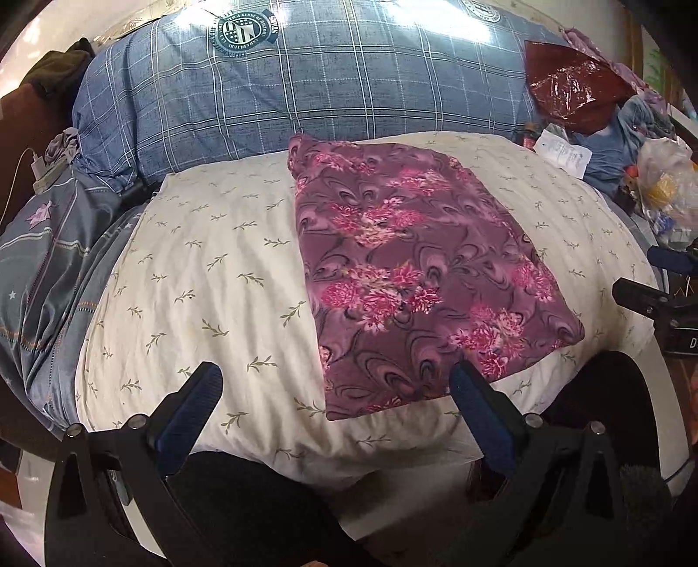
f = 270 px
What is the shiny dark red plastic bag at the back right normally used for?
It is normally used for carrying or storing things.
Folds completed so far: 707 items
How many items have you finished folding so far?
707 items
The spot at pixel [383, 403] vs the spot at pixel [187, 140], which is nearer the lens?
The spot at pixel [383, 403]
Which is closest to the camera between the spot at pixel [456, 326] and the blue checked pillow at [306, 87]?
The spot at pixel [456, 326]
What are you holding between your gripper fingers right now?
You are not holding anything between your gripper fingers.
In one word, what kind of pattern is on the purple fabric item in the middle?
Floral
